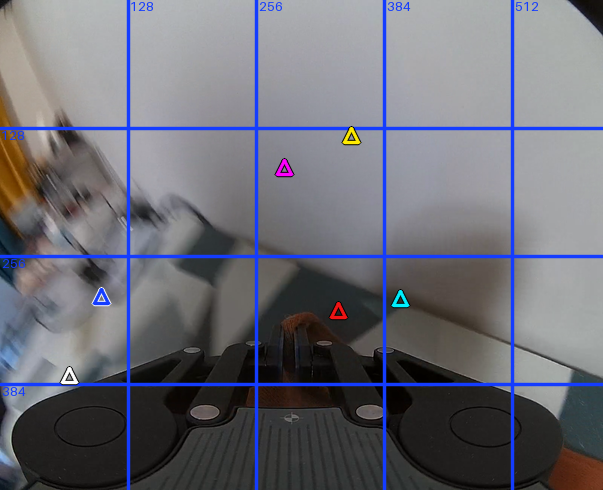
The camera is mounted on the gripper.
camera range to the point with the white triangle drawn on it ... 31 centimetres
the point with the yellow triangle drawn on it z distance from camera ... 14 centimetres
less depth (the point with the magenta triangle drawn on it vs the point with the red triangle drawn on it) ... The point with the magenta triangle drawn on it
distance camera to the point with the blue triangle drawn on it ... 41 centimetres
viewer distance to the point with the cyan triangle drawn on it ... 22 centimetres
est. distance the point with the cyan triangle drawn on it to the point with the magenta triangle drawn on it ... 14 centimetres
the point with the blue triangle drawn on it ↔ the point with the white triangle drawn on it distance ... 15 centimetres
